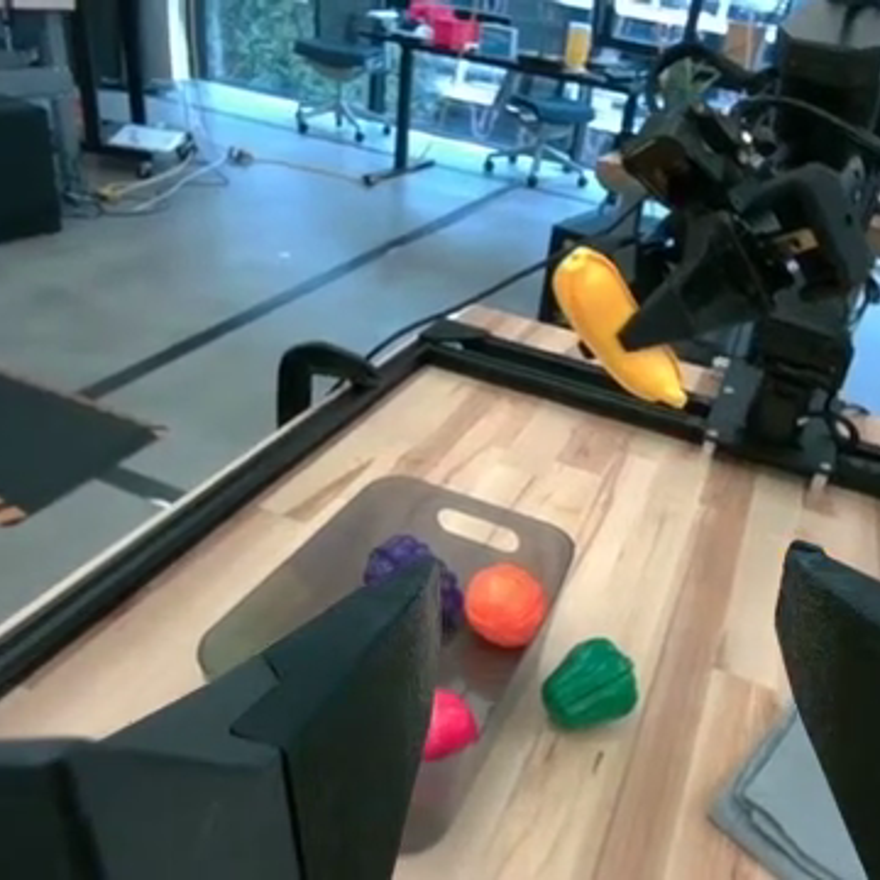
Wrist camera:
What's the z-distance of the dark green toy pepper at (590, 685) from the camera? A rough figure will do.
It's about 45 cm away.
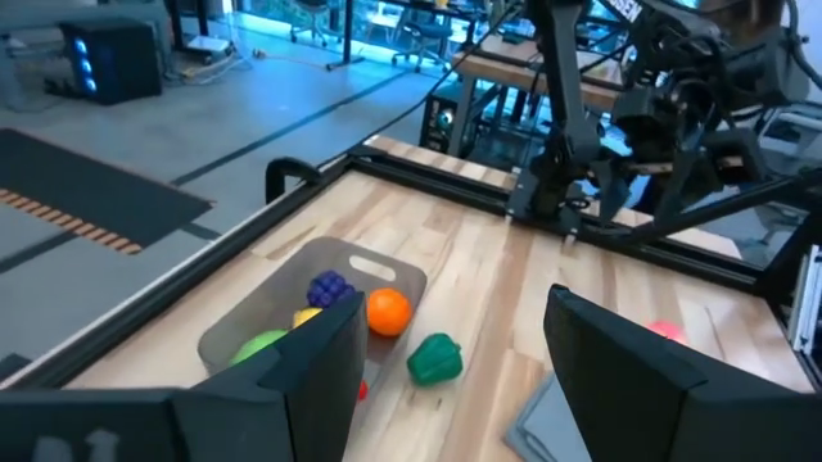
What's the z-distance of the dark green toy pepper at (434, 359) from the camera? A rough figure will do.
It's about 40 cm away.
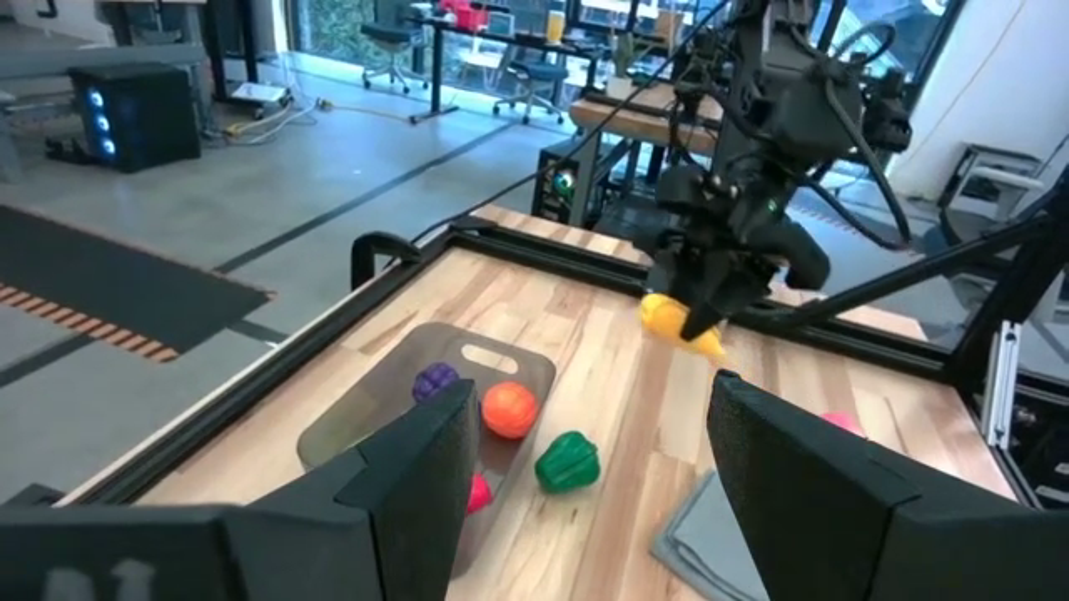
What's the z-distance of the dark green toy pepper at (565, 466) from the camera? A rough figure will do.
It's about 45 cm away.
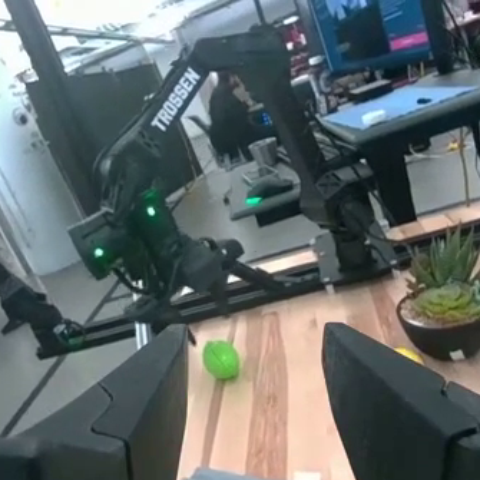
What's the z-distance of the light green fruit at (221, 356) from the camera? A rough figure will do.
It's about 64 cm away.
